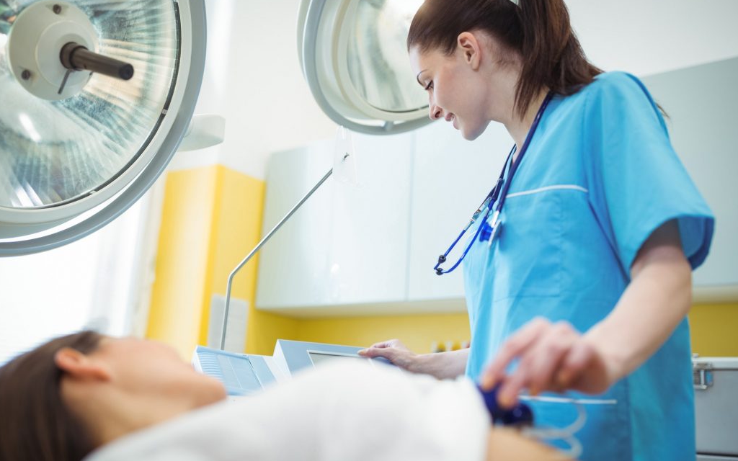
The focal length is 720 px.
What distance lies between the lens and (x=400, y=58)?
1282 millimetres

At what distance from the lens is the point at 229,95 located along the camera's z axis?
353 cm

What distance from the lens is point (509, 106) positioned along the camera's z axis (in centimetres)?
117

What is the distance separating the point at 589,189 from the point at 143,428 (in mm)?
631

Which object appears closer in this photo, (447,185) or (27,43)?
(27,43)

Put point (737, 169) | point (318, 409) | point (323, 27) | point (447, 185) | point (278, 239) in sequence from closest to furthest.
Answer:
1. point (318, 409)
2. point (323, 27)
3. point (737, 169)
4. point (447, 185)
5. point (278, 239)

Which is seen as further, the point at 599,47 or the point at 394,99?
the point at 599,47

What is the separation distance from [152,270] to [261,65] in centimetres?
119

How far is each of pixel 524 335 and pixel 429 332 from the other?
2753 mm

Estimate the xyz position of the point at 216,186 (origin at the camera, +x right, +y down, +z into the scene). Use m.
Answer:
(-0.73, -0.21, 3.42)

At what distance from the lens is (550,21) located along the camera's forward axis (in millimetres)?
1106

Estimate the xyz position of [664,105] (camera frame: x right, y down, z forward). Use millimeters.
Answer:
(1017, -430, 2482)

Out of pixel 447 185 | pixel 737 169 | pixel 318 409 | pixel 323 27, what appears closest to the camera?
pixel 318 409

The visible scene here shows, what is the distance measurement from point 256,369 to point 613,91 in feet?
2.72

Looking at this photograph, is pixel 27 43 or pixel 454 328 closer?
pixel 27 43

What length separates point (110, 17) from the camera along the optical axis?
0.92 meters

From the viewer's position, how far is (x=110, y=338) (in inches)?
31.4

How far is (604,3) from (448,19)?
7.29 ft

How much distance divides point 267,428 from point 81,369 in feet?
0.77

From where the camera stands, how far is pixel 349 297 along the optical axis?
3180mm

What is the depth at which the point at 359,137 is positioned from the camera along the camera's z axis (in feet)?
11.2

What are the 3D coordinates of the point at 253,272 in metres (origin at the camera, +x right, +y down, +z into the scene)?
(-0.57, 0.21, 3.54)

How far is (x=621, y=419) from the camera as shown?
0.87m
